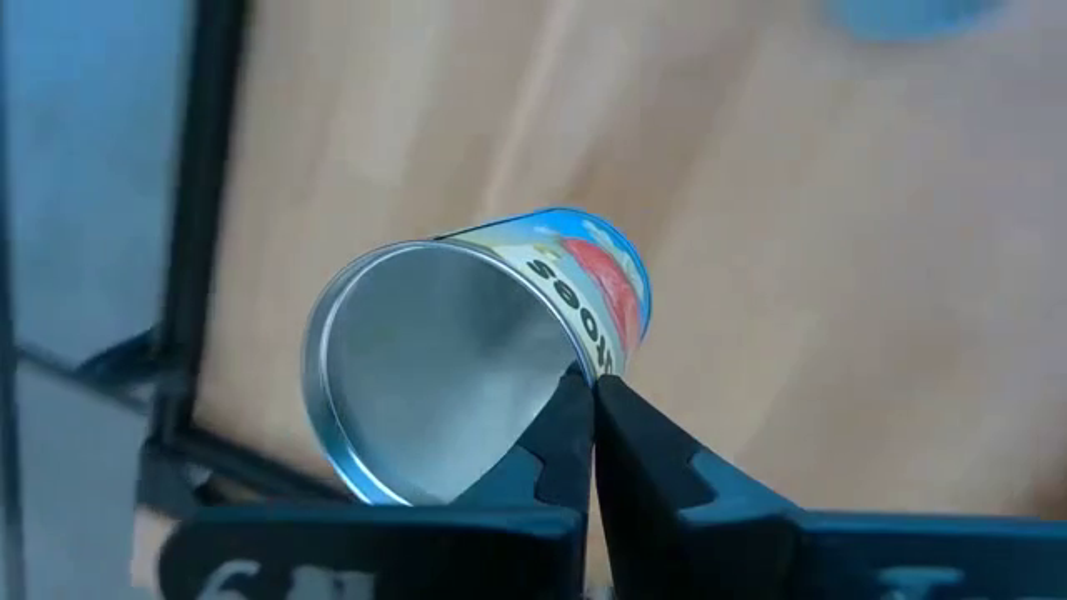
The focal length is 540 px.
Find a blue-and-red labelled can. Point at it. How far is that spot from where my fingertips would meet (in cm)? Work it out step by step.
Where the fingertips would meet: pixel (588, 399), depth ~ 11.0 cm
Blue-and-red labelled can: pixel (457, 317), depth ~ 13.7 cm
Ahead = object depth - fingertip depth = 13.7 - 11.0 = 2.7 cm
Right of the fingertips ~ -3.0 cm
Down from the fingertips ~ -1.6 cm
Distance = sqrt(ahead**2 + right**2 + down**2) = sqrt(2.7**2 + (-3.0)**2 + (-1.6)**2) = 4.3 cm
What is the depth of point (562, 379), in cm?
10.3
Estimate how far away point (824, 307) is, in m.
0.275
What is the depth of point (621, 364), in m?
0.125
